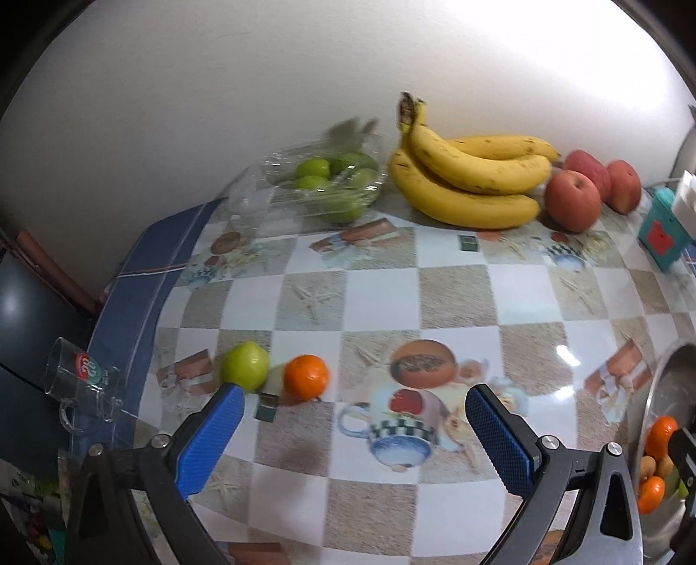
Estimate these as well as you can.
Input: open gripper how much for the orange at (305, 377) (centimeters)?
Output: roughly 3 cm
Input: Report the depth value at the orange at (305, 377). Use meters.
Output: roughly 0.19 m
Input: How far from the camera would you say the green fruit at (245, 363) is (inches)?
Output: roughly 8 in
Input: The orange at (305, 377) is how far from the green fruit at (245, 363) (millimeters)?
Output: roughly 54 mm
